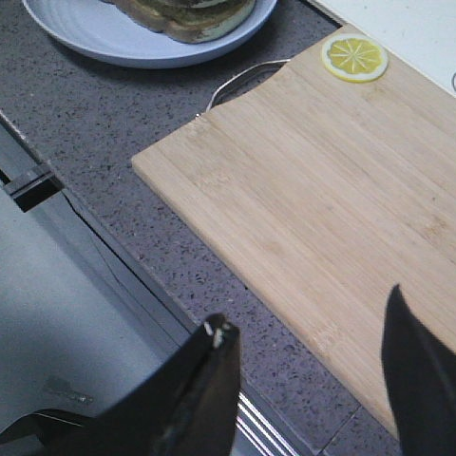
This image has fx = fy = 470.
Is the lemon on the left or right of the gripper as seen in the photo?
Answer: right
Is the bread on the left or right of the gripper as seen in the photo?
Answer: left
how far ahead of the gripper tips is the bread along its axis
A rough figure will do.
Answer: 345 mm
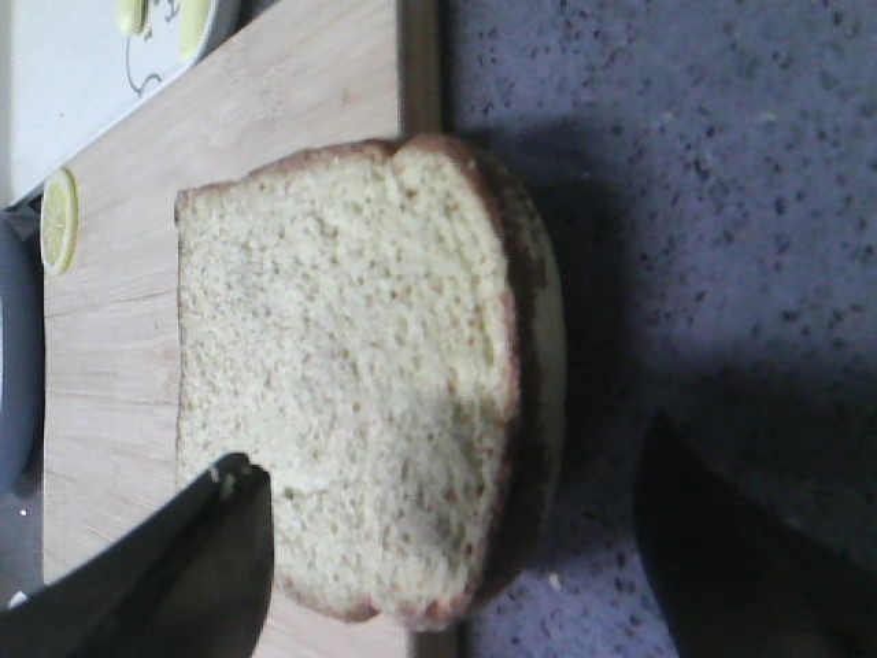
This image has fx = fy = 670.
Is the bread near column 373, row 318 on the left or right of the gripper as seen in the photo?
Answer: left
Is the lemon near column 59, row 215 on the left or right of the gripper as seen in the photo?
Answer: left
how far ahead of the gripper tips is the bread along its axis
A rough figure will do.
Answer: 44 mm
